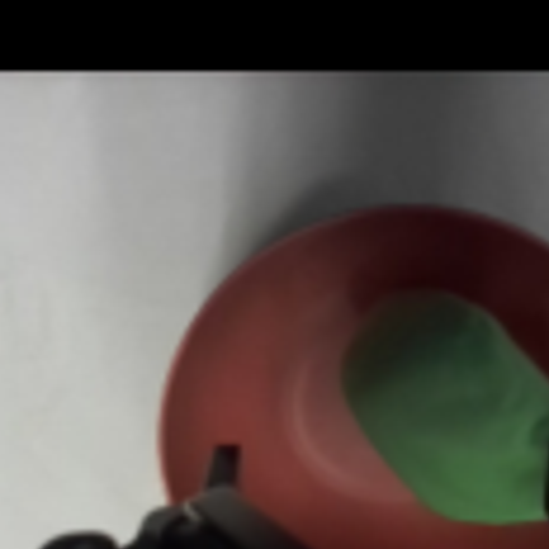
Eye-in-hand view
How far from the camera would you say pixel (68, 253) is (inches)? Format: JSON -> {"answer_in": 10.3}
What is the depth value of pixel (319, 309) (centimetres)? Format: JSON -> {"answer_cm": 24.4}
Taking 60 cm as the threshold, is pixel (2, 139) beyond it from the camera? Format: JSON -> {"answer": false}
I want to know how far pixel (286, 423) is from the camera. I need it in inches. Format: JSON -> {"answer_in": 9.9}
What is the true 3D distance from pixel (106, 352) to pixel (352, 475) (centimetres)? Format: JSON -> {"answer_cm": 12.7}
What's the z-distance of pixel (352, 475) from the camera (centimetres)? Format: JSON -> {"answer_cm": 25.3}
